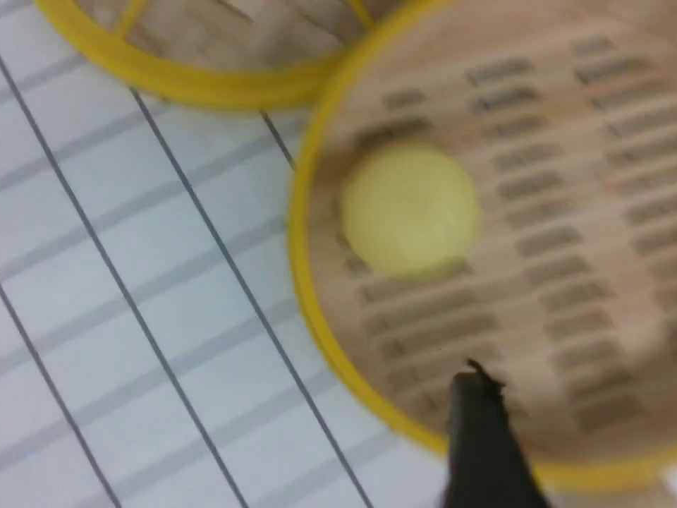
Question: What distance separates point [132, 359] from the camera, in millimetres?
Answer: Roughly 289 mm.

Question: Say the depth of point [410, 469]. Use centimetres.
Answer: Roughly 28.6 cm.

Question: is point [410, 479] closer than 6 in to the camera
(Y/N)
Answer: N.

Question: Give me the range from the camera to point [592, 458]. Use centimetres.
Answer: Roughly 23.5 cm.

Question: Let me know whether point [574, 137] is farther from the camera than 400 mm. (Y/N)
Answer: N.

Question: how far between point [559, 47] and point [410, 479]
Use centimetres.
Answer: Roughly 20.4 cm.

